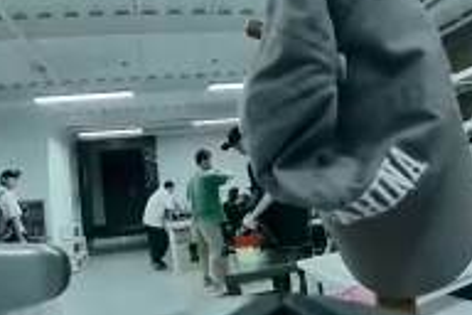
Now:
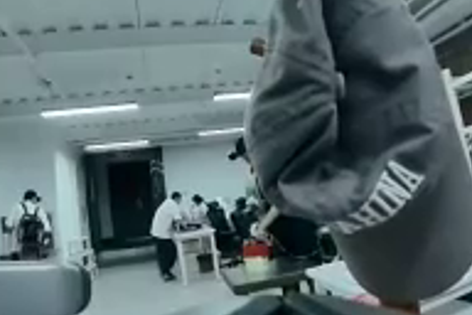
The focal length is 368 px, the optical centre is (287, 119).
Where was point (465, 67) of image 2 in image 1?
[462, 64]
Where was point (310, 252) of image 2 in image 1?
[302, 243]
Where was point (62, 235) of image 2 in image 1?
[54, 222]
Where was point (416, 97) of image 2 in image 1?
[421, 82]
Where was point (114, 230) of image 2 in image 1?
[106, 217]
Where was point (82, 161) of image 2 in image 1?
[75, 148]
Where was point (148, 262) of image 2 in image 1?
[140, 250]
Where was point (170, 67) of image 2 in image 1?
[166, 56]
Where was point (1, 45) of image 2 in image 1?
out of view
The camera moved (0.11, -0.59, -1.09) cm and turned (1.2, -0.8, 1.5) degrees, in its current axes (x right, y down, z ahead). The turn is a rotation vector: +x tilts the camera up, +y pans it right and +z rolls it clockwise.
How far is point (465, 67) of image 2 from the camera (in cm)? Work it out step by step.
Same point in image 1: (462, 64)
Lens distortion: too large to triangulate
Depth by eye ≈ 339.3 cm
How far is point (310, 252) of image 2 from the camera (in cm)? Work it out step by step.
Same point in image 1: (302, 243)
Lens distortion: small
Without the rotation = (302, 243) rotated by (-1.2, 0.8, -1.5) degrees = (311, 251)
Parallax in x = 311 - 310 = 1 px, too small to triangulate
Depth by eye ≈ 248.6 cm
